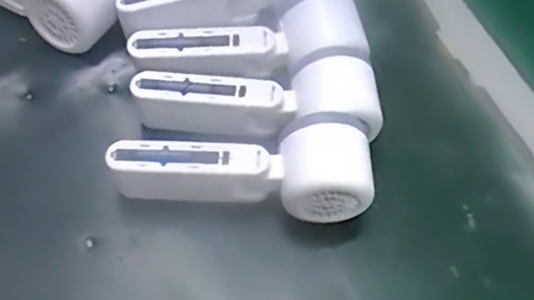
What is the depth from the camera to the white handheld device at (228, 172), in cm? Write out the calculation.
Edges: (115, 187), (371, 165)
True span across the line of sight ≈ 16.6 cm
Span in the image = sqrt((371 - 115)^2 + (187 - 165)^2) = 257 px
Focal length ≈ 580 px
Depth = focal length * true span / span in the image = 580 * 16.6 / 257 = 37.5 cm
